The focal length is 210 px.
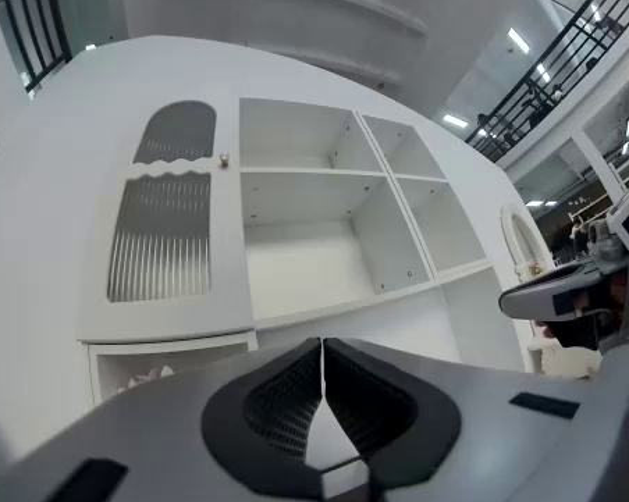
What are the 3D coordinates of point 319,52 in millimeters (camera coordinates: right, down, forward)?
(70, -3505, 2807)

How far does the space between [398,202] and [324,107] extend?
413 millimetres

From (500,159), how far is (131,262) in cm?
449.1

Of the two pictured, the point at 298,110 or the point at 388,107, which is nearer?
the point at 298,110

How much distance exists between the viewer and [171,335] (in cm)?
26.9

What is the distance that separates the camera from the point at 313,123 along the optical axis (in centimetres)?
66.4

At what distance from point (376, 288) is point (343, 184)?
0.342 m

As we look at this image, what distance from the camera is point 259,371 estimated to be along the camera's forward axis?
69 millimetres

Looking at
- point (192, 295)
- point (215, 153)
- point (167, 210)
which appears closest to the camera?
point (192, 295)

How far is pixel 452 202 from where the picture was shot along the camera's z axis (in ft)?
2.077

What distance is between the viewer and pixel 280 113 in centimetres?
60.0

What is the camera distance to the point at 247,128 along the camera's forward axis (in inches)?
24.51

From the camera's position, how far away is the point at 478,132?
3.115 meters

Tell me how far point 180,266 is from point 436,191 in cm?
79.3

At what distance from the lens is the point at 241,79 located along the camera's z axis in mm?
988

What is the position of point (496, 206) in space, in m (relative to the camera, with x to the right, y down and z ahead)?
(1.323, -0.308, 1.219)

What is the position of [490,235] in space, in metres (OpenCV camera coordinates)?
(1.064, -0.079, 1.045)

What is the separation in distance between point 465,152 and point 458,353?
159.5 centimetres

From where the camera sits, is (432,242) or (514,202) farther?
(514,202)

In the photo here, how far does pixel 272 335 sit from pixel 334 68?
178.49 inches

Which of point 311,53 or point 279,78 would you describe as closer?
point 279,78

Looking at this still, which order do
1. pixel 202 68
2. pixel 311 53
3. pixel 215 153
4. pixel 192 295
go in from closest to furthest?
1. pixel 192 295
2. pixel 215 153
3. pixel 202 68
4. pixel 311 53

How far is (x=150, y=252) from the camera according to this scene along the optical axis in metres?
0.310
